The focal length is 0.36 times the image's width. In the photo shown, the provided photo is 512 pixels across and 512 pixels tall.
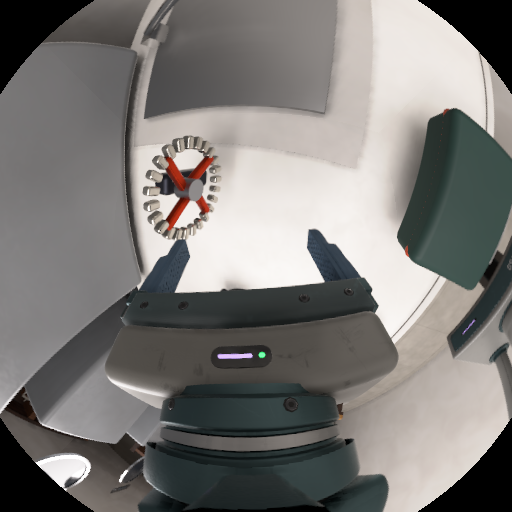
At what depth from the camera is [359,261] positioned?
0.912 ft

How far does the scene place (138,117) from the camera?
30.4 cm

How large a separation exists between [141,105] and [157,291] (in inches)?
19.72

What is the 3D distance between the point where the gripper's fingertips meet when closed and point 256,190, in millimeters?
167

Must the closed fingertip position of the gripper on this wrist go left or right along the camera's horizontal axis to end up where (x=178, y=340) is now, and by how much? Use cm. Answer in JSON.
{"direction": "left", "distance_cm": 1.9}

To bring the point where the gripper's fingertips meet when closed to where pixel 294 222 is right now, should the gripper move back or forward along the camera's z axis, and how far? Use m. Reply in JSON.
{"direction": "forward", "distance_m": 0.134}

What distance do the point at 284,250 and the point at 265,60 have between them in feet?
1.110

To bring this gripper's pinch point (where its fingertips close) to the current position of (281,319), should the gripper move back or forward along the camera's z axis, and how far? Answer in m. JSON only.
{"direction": "back", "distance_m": 0.100}

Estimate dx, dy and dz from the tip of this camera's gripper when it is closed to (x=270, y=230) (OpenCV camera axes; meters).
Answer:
(0.034, -0.034, 0.158)

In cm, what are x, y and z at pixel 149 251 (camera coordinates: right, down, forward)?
(-34.2, -1.4, 51.7)

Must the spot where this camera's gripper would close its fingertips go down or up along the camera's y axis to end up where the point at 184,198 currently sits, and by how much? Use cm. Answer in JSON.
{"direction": "up", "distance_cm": 5.3}

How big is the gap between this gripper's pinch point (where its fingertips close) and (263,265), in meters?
0.202

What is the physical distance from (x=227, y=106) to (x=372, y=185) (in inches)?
10.56

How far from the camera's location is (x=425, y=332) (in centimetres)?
104.3

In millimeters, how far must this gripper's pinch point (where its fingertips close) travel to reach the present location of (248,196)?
172

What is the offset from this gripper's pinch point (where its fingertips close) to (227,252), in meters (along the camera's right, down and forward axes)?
(-0.052, 0.004, 0.221)

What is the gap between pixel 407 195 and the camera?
19.8cm

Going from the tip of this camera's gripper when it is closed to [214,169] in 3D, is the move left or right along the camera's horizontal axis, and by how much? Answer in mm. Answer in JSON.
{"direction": "left", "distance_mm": 46}

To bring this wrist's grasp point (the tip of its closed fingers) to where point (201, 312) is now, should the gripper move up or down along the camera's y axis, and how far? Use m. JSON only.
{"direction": "down", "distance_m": 0.034}

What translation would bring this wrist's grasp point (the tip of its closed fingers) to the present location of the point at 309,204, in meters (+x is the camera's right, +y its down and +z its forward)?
(0.093, -0.070, 0.110)
